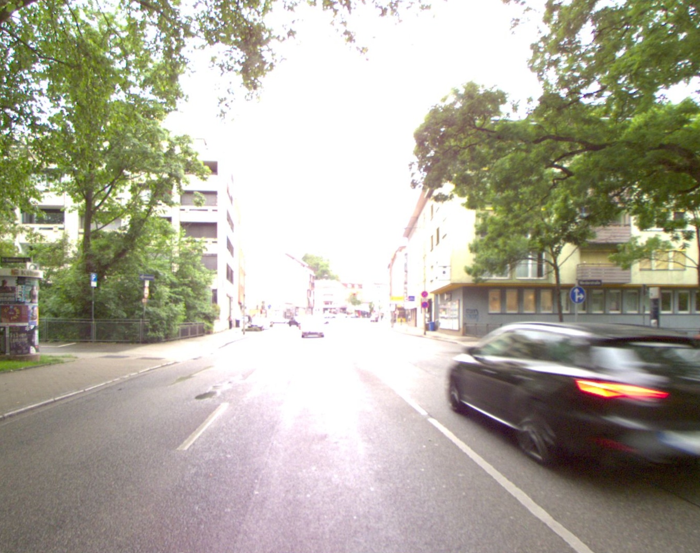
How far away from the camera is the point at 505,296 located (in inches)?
1413

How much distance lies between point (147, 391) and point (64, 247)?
2765 centimetres

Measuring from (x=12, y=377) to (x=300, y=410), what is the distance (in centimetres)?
849

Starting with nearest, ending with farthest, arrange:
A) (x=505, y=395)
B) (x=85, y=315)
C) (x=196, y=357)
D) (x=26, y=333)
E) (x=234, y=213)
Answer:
(x=505, y=395) < (x=26, y=333) < (x=196, y=357) < (x=85, y=315) < (x=234, y=213)

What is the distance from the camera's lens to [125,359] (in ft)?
54.7

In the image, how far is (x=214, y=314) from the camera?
38408 mm

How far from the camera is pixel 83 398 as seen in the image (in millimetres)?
9295

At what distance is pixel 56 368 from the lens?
523 inches

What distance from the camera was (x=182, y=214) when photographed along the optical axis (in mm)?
45227

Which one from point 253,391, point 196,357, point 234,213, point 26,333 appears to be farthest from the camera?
point 234,213

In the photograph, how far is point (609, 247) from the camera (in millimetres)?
36014

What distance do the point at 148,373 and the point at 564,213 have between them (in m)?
19.9

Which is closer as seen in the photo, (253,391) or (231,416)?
(231,416)

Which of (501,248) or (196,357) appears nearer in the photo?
(196,357)

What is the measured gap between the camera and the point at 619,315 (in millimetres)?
36746

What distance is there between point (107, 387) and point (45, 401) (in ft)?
6.52

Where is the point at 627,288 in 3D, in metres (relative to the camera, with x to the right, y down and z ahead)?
(20.20, 1.12, 36.99)

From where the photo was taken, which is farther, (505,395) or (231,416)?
(231,416)

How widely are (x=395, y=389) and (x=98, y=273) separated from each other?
20255 millimetres

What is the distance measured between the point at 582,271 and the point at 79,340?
108 ft

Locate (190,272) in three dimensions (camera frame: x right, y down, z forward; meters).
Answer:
(-11.63, -0.24, 33.44)

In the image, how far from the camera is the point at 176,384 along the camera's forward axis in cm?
1116

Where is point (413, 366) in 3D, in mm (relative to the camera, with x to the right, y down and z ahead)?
(1970, 2914, 15240)
